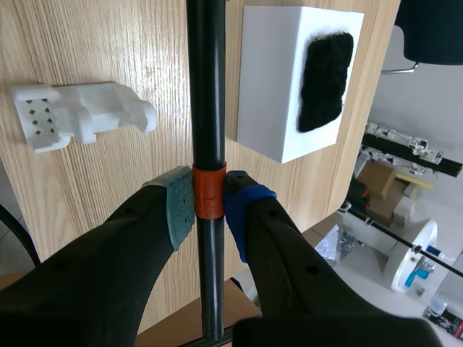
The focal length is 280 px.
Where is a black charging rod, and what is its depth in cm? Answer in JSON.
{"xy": [207, 109], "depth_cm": 10.5}
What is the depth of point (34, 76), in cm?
20.7
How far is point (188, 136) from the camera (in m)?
0.319
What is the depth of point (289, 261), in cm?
6.9
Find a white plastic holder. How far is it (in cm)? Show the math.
Position in the image: (79, 116)
Edges: (19, 120), (153, 106)
Size in pixels = sqrt((153 - 19)^2 + (120 - 106)^2) = 135 px
True size ≈ 9.8 cm
Distance from the camera = focal length * true size / size in pixels = 280 * 9.8 / 135 = 20.3 cm
